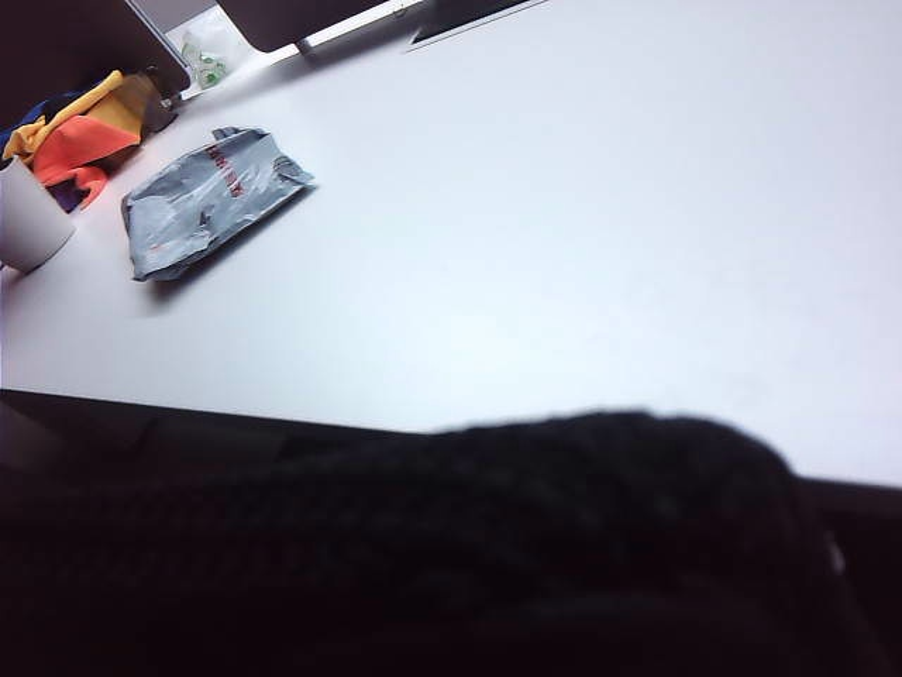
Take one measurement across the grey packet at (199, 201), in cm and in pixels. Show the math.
True size ≈ 21.9 cm
Edges: (128, 249), (280, 148)
Apparent size = √((280 - 128)² + (249 - 148)²) = 182 px
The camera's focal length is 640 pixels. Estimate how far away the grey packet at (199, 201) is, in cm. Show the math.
Depth = focal length · true size / apparent size = 640 · 21.9 / 182 = 77.0 cm
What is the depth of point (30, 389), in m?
0.760
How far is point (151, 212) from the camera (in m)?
0.808
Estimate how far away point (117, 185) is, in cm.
126.9
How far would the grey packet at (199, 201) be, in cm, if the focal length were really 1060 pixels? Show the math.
Depth = focal length · true size / apparent size = 1060 · 21.9 / 182 = 127.5 cm
